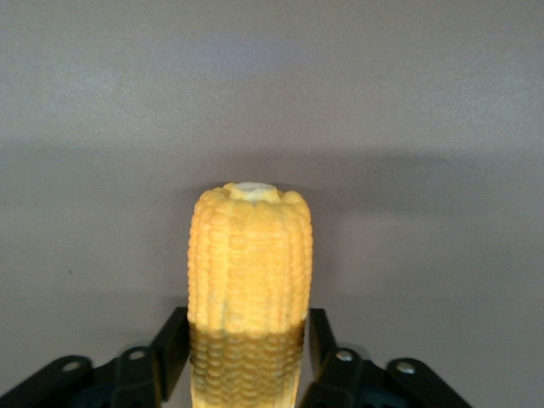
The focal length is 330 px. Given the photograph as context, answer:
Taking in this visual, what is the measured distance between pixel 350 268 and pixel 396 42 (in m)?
0.108

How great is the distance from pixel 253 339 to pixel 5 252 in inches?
5.31

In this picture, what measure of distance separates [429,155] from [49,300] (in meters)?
0.203

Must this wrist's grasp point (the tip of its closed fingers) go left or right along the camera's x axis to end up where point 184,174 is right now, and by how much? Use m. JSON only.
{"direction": "left", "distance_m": 0.032}

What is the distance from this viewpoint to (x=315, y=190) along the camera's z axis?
0.518ft

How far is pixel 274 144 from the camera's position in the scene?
0.501 feet

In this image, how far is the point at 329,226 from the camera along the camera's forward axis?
16.2cm

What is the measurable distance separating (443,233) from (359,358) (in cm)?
8.4

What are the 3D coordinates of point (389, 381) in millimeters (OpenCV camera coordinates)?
(37, 56, 104)

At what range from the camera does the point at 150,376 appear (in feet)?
0.337

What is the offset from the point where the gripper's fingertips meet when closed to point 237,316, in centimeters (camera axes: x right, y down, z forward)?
(-0.2, -1.9, -4.5)

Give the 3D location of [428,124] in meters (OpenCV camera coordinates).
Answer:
(0.072, -0.038, 0.152)

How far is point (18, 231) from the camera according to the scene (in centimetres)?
16.0

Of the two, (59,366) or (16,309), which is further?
(16,309)

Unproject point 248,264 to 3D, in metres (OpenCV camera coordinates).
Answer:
(-0.009, 0.021, 0.116)

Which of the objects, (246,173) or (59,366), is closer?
(59,366)

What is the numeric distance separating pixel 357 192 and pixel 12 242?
0.562ft

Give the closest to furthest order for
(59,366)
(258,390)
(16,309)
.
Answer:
1. (59,366)
2. (258,390)
3. (16,309)

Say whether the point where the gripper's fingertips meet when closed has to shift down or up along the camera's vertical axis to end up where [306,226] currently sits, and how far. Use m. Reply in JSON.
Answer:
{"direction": "up", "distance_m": 0.052}

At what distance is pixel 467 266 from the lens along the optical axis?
6.62 inches

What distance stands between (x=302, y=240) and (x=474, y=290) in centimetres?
11.0

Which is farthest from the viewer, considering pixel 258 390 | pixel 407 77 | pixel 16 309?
pixel 16 309

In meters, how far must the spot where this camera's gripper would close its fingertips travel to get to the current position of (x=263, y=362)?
0.040

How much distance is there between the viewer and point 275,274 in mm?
118

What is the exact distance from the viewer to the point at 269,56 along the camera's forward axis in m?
0.145

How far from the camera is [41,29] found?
0.462ft
